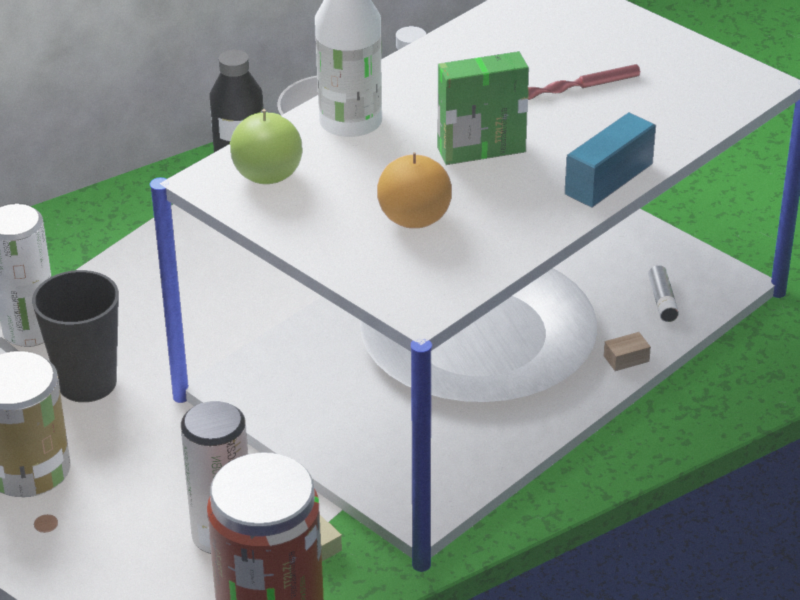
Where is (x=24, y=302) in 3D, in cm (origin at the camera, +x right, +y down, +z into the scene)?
(-34.8, 0.2, 191.1)

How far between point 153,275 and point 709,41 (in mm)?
585

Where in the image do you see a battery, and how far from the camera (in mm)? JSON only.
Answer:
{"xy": [663, 293], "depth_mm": 1955}

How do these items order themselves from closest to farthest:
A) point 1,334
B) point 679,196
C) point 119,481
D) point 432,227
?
point 432,227 → point 119,481 → point 1,334 → point 679,196

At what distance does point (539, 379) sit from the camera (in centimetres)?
186.9

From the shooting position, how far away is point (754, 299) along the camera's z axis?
1.98 meters

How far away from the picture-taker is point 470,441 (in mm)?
1824

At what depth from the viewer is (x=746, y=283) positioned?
6.544ft

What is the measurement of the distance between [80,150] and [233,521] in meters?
0.84

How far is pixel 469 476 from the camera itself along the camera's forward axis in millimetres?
1790

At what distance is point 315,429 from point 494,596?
3.368ft

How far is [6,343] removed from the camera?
6.212 feet

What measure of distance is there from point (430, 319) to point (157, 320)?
460 millimetres

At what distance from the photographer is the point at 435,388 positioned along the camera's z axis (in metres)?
1.86

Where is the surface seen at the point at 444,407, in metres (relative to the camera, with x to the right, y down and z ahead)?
(0.040, 0.097, 1.859)

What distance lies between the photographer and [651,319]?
1953mm

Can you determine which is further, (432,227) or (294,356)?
(294,356)

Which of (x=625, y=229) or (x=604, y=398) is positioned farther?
(x=625, y=229)
